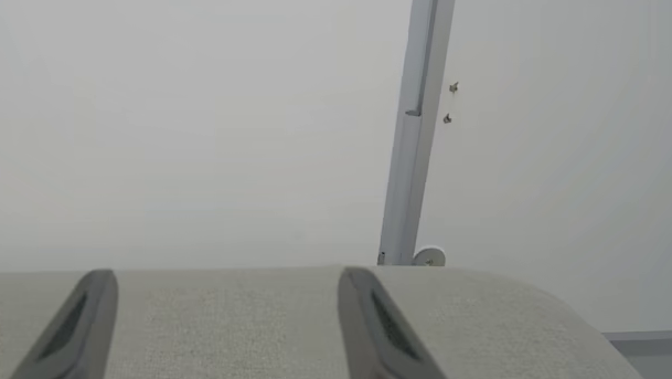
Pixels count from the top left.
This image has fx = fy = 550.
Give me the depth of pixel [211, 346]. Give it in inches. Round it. About 15 in.
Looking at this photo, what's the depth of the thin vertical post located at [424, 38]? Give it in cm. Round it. 63 cm.
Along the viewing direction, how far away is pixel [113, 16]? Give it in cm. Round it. Maybe 52 cm.
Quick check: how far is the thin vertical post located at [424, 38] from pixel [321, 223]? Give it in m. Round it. Roughly 0.24 m.
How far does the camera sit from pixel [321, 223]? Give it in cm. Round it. That's 69 cm.
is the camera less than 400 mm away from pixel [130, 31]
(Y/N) N
